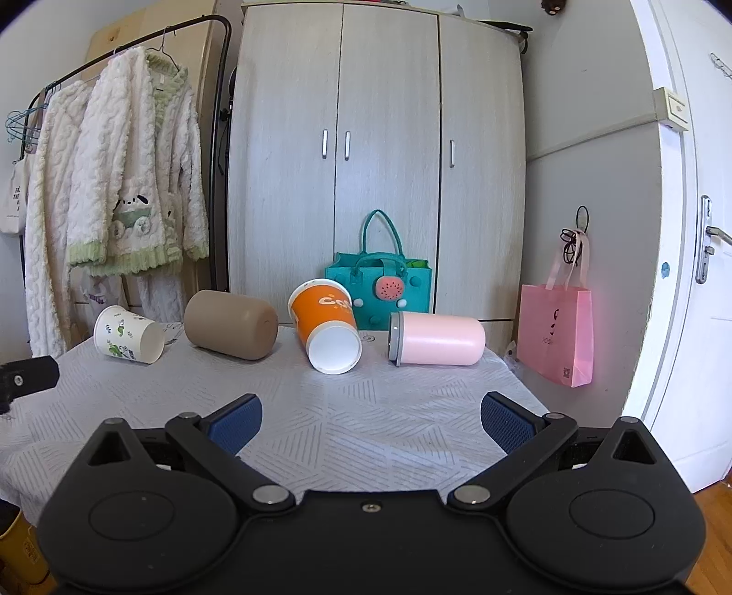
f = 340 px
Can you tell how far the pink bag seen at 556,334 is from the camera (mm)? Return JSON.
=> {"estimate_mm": 869}
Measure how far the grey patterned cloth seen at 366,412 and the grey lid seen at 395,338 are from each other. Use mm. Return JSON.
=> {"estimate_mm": 111}
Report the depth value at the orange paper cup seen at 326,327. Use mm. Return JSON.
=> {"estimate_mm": 355}
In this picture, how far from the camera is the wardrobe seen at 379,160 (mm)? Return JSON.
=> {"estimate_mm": 1024}
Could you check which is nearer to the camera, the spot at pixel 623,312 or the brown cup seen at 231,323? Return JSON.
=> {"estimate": "brown cup seen at 231,323"}
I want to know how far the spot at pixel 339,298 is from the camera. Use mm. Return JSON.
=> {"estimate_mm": 428}
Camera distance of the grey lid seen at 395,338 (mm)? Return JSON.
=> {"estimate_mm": 385}
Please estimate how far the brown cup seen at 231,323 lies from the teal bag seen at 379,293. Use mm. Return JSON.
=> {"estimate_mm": 590}
